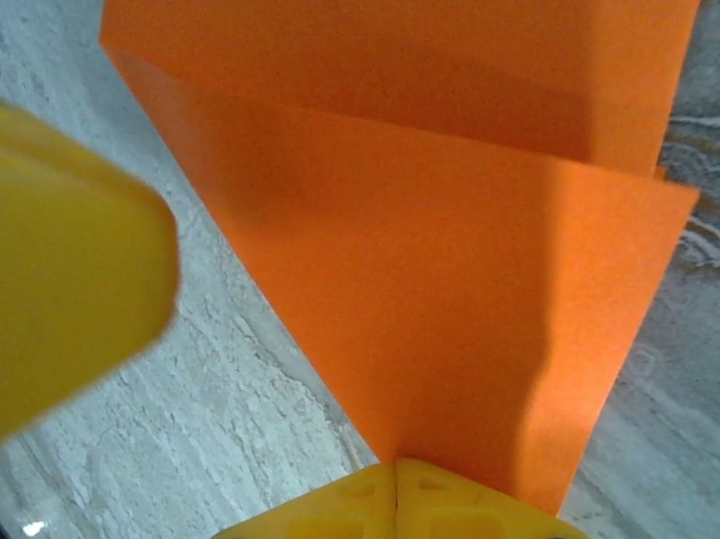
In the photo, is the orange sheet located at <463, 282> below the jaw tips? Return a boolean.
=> false
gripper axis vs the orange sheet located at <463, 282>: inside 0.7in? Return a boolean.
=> false
